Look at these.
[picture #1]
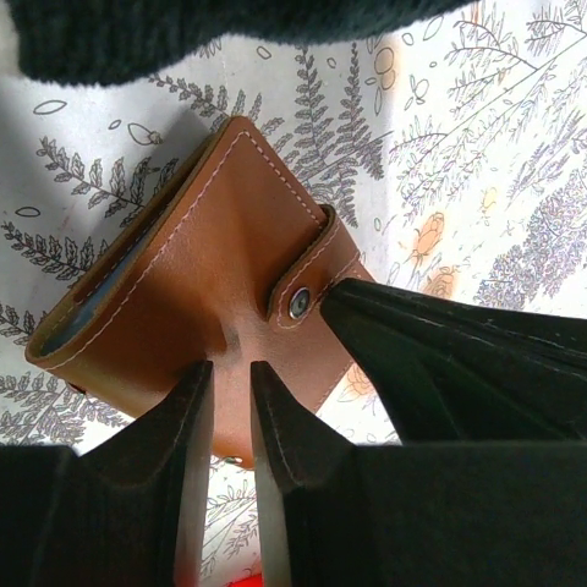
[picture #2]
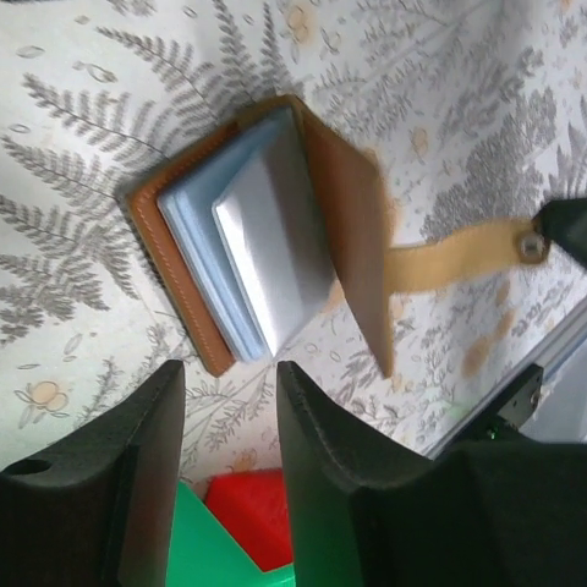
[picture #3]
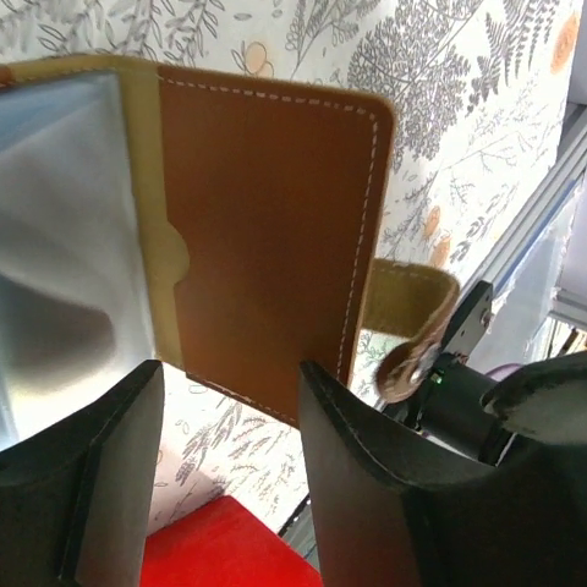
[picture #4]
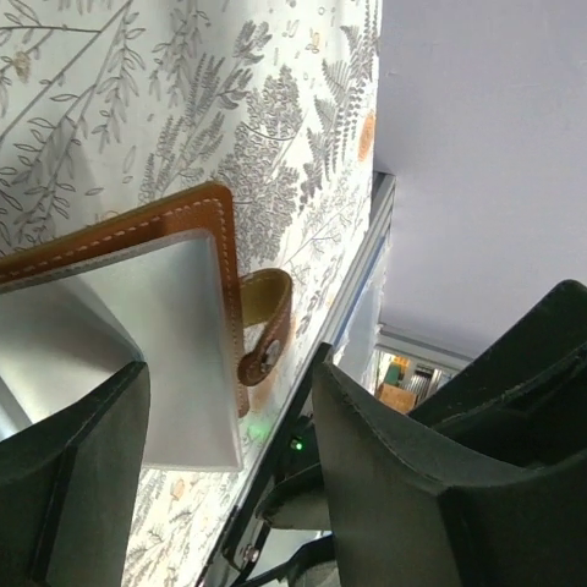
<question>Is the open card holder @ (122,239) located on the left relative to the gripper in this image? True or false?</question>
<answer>true</answer>
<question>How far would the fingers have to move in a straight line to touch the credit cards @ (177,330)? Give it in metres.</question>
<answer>roughly 0.022 m</answer>
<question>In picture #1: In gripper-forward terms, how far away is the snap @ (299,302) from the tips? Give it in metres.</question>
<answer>roughly 0.017 m</answer>
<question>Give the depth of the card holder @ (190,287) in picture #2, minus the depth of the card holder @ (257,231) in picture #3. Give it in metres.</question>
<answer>0.081 m</answer>
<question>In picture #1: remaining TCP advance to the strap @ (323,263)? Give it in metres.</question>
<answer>roughly 0.026 m</answer>
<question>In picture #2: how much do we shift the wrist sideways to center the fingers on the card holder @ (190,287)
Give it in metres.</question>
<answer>left by 0.018 m</answer>
